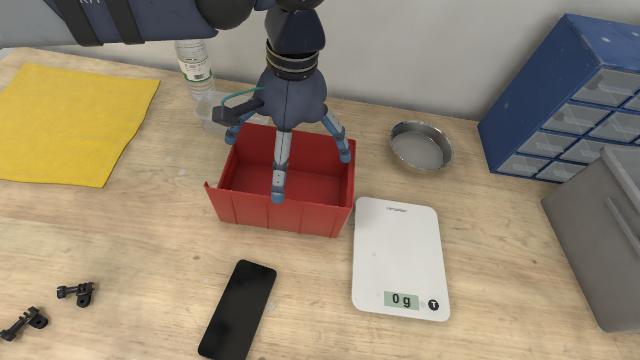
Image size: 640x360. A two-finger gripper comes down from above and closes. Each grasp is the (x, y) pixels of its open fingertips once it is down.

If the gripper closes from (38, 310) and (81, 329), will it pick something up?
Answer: No

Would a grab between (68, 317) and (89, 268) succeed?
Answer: No

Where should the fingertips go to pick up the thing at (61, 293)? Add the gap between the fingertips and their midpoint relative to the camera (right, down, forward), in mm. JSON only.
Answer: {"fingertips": [[52, 289], [102, 297]], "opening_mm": 78, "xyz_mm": [-376, 177, 460]}

